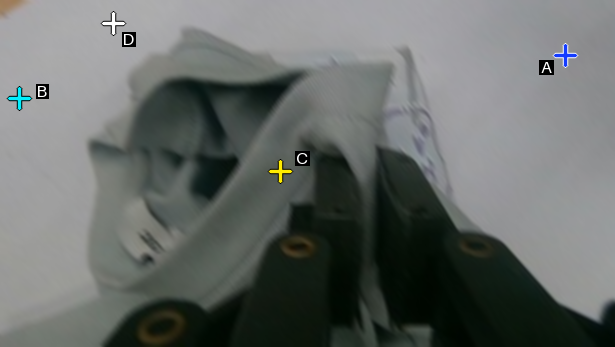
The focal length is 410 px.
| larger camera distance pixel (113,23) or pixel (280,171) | Pixel (113,23). |
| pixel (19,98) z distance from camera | 26.5 centimetres. |
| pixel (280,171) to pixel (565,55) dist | 25.9 centimetres. |
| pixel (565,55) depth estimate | 27.1 centimetres. |
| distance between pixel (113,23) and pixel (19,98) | 7.8 centimetres. |
